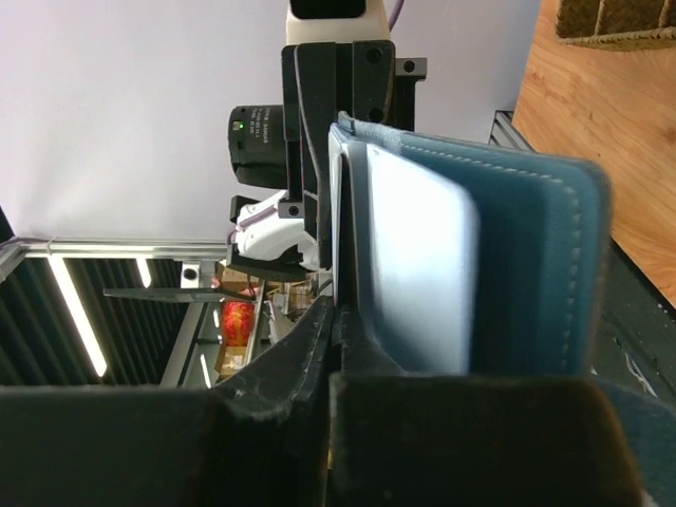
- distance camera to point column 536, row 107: 633 millimetres
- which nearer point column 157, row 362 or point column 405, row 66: point column 405, row 66
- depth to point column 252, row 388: 76 millimetres
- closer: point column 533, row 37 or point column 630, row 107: point column 630, row 107
